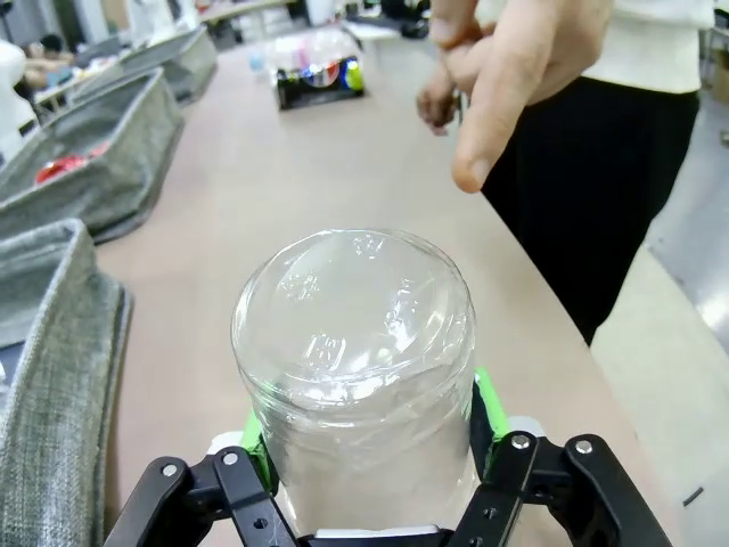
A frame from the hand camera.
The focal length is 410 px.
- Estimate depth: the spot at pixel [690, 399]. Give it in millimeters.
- roughly 985 millimeters
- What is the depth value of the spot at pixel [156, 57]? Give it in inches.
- roughly 28.9 inches
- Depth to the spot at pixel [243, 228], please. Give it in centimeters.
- roughly 31.5 centimeters
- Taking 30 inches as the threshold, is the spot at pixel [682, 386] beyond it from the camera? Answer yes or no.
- yes
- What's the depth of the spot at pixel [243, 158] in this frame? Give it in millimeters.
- roughly 403 millimeters
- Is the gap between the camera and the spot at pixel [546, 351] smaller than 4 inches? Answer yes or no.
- no
